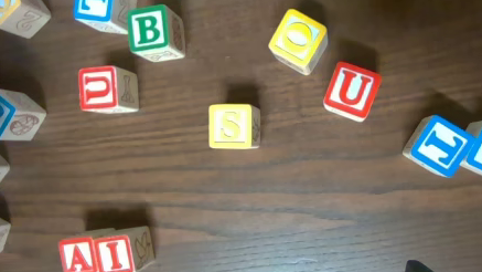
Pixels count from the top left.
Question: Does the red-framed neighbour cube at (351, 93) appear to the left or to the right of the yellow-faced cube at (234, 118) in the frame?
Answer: right

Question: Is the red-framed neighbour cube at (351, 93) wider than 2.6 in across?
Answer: No.

